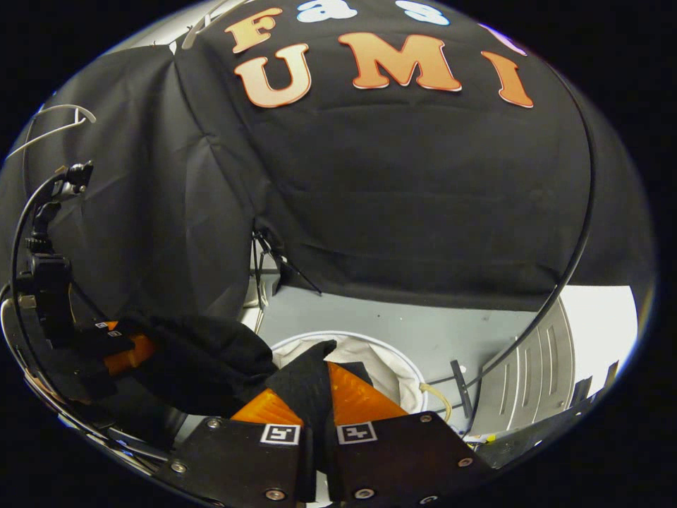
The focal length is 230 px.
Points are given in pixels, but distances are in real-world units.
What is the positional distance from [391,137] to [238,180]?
698 mm

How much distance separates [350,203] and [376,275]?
40.5 centimetres

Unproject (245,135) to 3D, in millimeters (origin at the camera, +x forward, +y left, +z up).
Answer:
(806, 391, 599)

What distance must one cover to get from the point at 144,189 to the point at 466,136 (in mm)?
1248

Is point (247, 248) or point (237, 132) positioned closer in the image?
point (237, 132)

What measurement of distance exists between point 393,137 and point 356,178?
225 millimetres

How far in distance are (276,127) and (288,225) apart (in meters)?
0.505

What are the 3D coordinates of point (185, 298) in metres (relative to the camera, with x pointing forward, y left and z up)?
(0.850, 0.702, -0.236)

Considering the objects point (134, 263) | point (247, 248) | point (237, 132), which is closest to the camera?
point (134, 263)

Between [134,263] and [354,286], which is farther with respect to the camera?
[354,286]

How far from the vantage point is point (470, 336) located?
2.702 ft

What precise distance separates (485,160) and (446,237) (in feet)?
1.260

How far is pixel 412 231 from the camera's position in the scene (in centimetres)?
86.4

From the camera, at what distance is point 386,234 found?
35.78 inches

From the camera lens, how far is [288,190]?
912 millimetres

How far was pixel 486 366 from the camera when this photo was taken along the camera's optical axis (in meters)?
0.626

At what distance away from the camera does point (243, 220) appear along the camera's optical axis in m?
1.011

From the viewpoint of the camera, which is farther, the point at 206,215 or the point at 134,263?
the point at 206,215

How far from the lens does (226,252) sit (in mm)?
988

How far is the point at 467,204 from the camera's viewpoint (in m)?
0.734

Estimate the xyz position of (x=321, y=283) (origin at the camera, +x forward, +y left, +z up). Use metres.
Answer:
(1.155, 0.088, -0.177)

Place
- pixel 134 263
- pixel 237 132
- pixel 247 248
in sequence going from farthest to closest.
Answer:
pixel 247 248 > pixel 237 132 > pixel 134 263

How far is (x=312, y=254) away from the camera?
107.9cm
